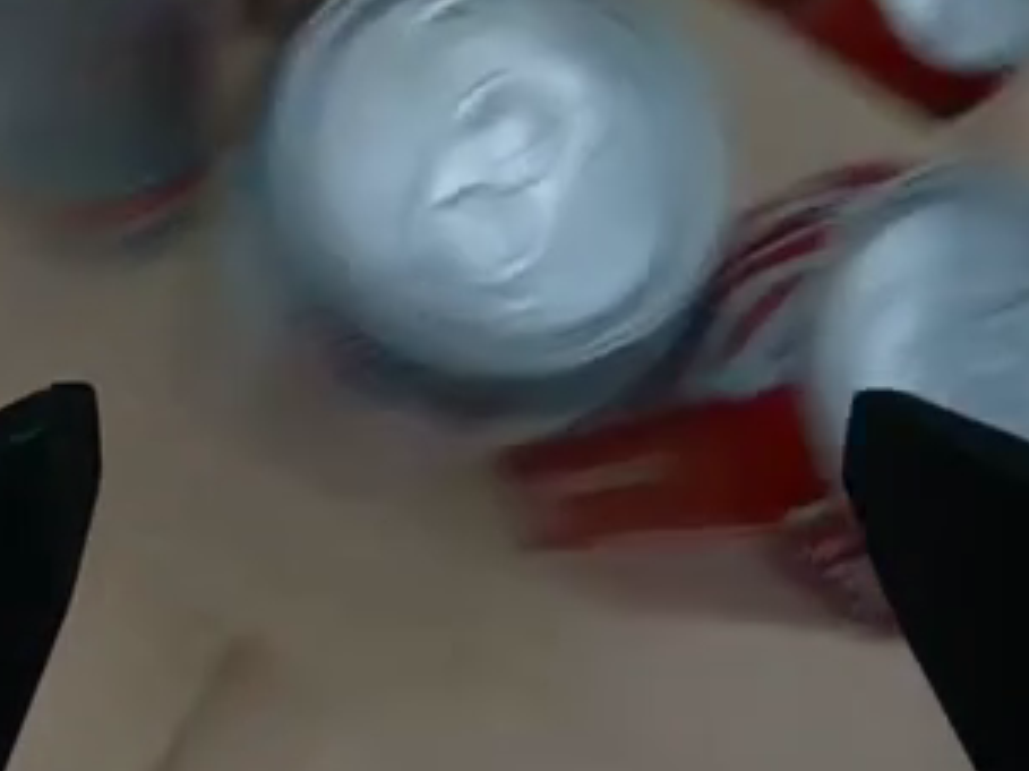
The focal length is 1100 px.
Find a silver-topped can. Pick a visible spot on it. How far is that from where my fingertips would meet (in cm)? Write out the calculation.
Where the fingertips would meet: pixel (485, 443), depth: about 11.0 cm
Silver-topped can: pixel (487, 171), depth: about 12.8 cm
Forward = object depth - fingertip depth = 12.8 - 11.0 = 1.8 cm
Right of the fingertips: about 0.2 cm
Down from the fingertips: about -2.8 cm
Distance = sqrt(forward^2 + right^2 + down^2) = sqrt(1.8^2 + 0.2^2 + (-2.8)^2) = 3.3 cm
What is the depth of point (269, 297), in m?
0.14
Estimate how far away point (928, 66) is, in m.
0.33
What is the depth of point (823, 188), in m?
0.14
